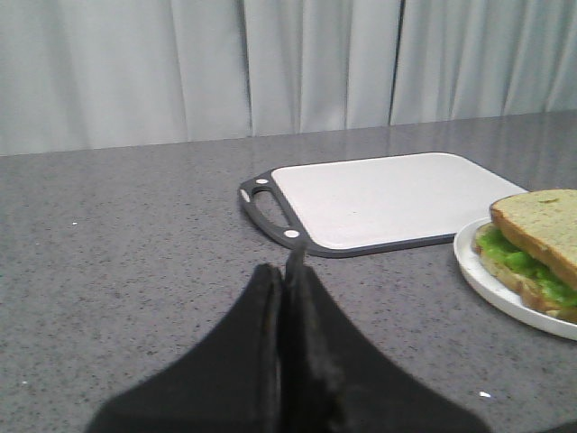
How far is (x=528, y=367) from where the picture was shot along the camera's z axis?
0.31 meters

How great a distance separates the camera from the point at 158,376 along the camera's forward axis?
0.216ft

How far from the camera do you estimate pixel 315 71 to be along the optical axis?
2.612 feet

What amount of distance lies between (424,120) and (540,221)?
1.828 feet

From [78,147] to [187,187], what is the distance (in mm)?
263

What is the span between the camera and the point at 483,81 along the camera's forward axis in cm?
90.4

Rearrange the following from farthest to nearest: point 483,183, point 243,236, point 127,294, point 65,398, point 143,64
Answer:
point 143,64, point 483,183, point 243,236, point 127,294, point 65,398

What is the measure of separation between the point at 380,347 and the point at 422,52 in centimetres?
66.6

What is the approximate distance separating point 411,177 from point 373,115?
28.8cm

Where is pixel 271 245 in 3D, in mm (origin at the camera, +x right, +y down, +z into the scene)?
(-18, 51, 457)

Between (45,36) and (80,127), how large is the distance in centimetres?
14.3

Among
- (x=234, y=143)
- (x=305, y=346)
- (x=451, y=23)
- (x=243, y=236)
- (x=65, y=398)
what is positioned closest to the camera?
(x=305, y=346)

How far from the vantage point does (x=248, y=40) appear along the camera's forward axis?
2.395ft

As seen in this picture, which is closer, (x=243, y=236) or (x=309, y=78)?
(x=243, y=236)

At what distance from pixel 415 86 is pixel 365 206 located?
1.431ft

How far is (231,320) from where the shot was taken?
0.292ft

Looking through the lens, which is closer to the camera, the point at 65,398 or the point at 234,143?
the point at 65,398

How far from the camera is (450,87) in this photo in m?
0.89

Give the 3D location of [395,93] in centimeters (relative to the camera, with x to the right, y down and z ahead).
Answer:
(20.5, -19.9, 85.8)

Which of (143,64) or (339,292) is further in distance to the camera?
(143,64)

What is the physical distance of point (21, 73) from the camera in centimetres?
67.2

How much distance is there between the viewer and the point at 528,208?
1.329 feet

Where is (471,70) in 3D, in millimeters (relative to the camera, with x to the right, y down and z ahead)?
(360, -249, 883)
